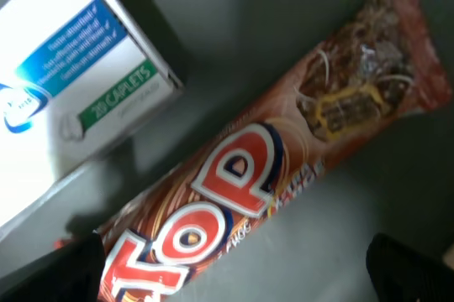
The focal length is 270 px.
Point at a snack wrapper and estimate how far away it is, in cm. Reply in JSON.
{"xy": [369, 78], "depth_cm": 10.1}
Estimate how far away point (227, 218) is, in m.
0.102
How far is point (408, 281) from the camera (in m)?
0.073
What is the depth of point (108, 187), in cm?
12.1
